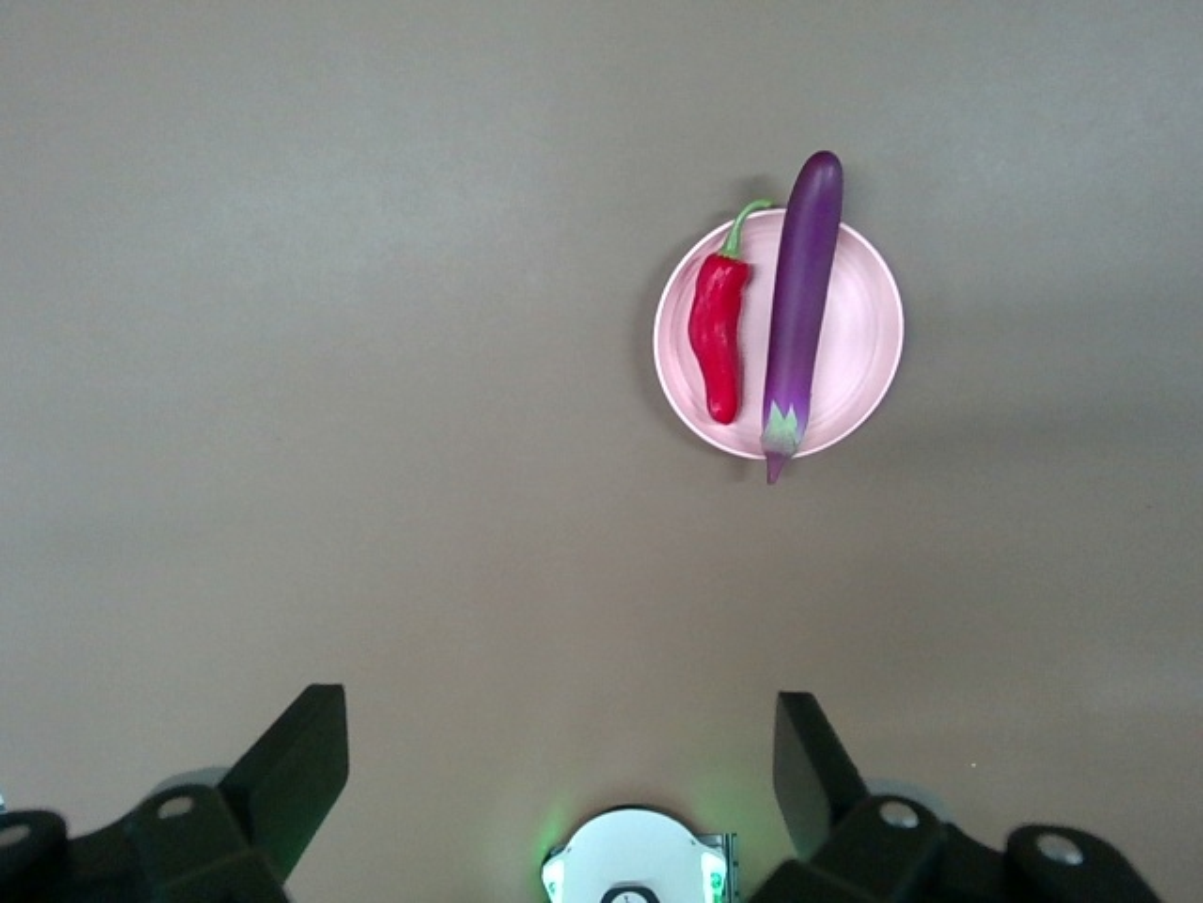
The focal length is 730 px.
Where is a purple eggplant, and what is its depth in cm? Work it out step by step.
Position in the image: (816, 202)
Opposite edges: (771, 482), (822, 151)
Size in the image = √((822 − 771)² + (482 − 151)²) = 335 px
Actual size ≈ 25.2 cm
Distance = focal length × actual size ÷ size in the image = 730 × 25.2 ÷ 335 = 54.9 cm
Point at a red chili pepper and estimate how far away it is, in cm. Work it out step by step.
Position in the image: (724, 273)
Opposite edges: (707, 406), (736, 218)
Size in the image = √((736 − 707)² + (406 − 218)²) = 190 px
Actual size ≈ 14.6 cm
Distance = focal length × actual size ÷ size in the image = 730 × 14.6 ÷ 190 = 56.1 cm
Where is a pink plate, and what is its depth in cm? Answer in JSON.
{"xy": [861, 320], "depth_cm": 59.4}
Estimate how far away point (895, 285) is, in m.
0.592
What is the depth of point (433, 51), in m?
0.555
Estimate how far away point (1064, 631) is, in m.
0.671
